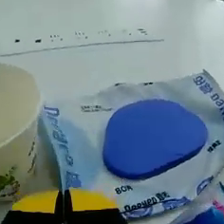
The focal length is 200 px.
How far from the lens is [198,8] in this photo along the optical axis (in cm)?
67.6

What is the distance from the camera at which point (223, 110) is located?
0.683 feet

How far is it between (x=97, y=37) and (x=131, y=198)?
262 mm

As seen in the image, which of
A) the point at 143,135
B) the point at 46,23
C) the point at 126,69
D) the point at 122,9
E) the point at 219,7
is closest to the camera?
the point at 143,135

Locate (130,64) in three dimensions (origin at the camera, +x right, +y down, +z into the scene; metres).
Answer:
(0.028, -0.067, 0.277)

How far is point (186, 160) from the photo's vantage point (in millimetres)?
172

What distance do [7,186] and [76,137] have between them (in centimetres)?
7.5

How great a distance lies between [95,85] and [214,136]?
148 mm

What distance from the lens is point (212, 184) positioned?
0.525 ft

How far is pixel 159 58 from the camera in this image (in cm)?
30.6

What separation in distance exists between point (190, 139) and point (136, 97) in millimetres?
71

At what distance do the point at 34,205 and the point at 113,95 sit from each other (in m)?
0.142

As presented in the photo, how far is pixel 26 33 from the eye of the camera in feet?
0.971

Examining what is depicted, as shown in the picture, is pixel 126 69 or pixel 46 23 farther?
pixel 46 23

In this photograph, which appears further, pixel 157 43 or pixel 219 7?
pixel 219 7

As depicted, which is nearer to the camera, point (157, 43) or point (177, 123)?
point (177, 123)

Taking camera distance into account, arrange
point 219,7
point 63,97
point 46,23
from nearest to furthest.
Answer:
point 63,97, point 46,23, point 219,7

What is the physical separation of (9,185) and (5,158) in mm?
35

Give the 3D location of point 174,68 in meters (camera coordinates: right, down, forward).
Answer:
(0.098, -0.064, 0.293)

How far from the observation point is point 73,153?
15.4 centimetres

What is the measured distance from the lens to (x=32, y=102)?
0.313ft

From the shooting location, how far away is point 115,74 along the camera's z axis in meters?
0.254

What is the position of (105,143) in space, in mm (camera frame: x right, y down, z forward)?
(-5, 26, 165)
